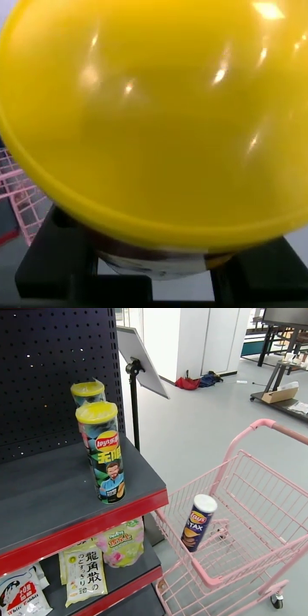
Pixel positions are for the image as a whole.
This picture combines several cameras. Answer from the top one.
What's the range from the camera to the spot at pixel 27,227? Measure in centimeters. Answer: 101.3
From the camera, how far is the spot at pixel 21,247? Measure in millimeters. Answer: 1038
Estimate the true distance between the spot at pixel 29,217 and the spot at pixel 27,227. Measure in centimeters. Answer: 5.5
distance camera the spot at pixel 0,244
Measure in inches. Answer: 38.9
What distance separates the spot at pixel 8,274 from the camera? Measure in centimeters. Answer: 98.5
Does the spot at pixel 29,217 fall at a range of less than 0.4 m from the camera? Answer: No
